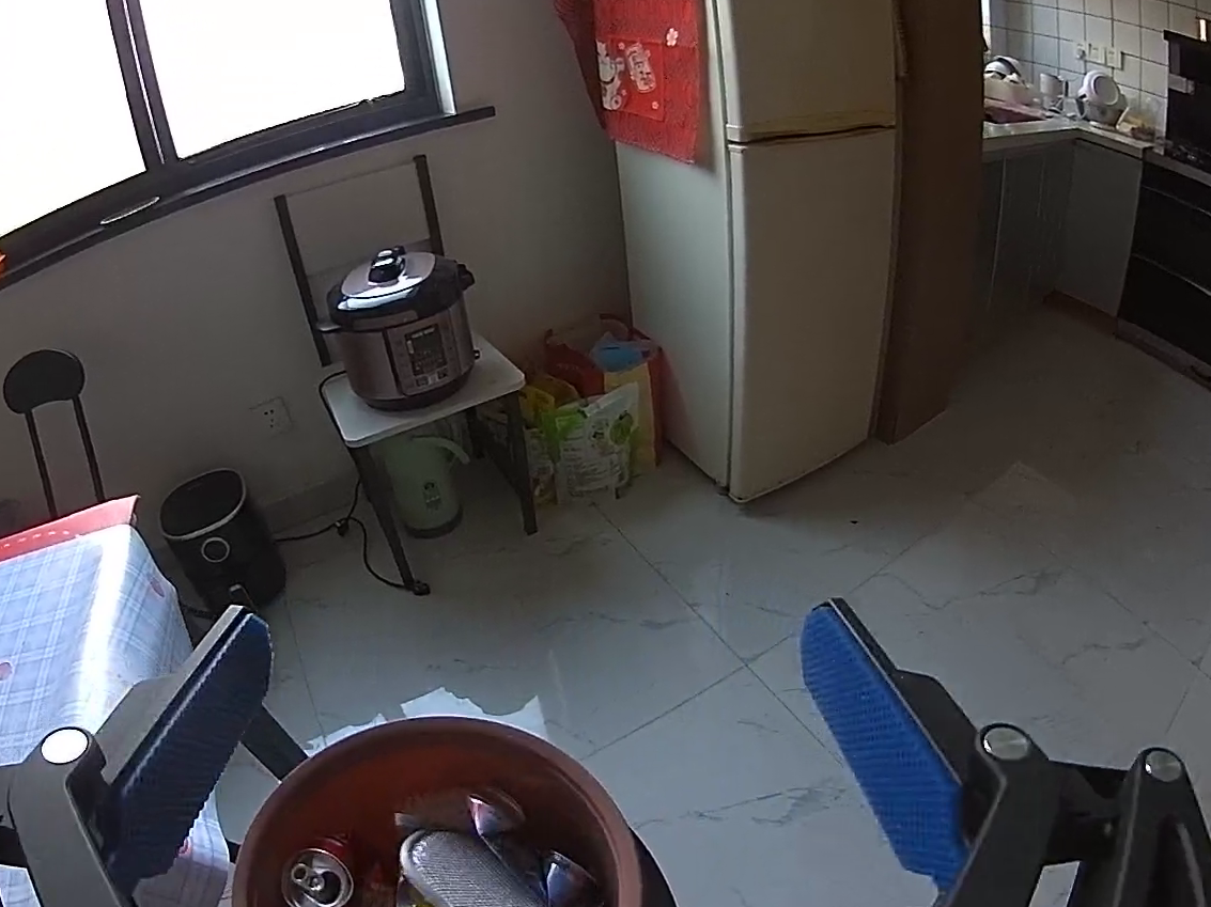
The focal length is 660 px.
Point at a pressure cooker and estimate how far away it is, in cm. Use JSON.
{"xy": [403, 329], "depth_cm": 118.9}
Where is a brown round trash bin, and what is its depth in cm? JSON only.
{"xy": [440, 895], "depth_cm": 33.1}
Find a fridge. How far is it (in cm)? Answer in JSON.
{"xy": [782, 190], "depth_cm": 113.5}
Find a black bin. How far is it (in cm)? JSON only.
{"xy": [221, 532], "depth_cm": 133.0}
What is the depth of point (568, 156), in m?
1.570
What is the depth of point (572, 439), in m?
1.533
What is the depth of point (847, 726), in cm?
9.3
